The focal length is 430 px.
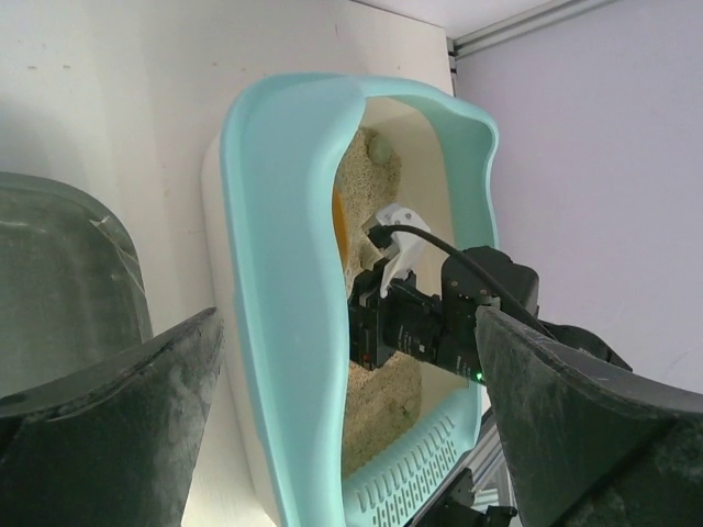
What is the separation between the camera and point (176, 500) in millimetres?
110

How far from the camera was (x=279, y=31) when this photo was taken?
46.2 cm

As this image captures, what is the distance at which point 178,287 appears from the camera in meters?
0.377

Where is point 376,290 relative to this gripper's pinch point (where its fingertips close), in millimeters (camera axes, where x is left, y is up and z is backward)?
(-22, -5, -238)

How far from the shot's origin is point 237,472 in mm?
416

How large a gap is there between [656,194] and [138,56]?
2.388 feet

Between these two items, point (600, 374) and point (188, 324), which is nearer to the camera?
point (600, 374)

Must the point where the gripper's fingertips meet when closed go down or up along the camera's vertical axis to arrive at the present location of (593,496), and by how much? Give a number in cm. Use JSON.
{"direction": "down", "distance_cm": 2.5}

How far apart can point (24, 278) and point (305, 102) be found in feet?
0.761

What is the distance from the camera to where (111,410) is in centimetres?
8.0

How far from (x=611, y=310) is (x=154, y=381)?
0.820 m

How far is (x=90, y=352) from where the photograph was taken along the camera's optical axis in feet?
1.056

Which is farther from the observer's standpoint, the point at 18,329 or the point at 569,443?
the point at 18,329

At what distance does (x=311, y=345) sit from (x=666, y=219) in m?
0.642

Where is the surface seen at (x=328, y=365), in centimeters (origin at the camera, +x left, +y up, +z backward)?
(1.9, -7.3, -30.9)

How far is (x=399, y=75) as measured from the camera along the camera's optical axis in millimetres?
624

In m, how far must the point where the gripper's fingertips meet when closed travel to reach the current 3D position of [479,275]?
0.191

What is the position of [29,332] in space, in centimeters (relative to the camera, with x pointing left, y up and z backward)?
(22.7, -4.7, -29.5)

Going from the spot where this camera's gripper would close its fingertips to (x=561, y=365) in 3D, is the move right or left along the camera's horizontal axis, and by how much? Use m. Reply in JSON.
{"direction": "right", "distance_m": 0.047}

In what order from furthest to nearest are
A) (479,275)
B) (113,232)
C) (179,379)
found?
1. (479,275)
2. (113,232)
3. (179,379)

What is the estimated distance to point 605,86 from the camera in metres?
0.675

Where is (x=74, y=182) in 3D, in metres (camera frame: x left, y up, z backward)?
(0.211, 0.061, -0.318)

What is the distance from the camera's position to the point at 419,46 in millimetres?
664

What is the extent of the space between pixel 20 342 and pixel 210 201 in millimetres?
178

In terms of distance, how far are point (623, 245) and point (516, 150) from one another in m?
0.246

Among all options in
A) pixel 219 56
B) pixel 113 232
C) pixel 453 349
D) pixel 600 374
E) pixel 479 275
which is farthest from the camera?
pixel 219 56

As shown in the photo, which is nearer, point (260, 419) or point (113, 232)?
point (113, 232)
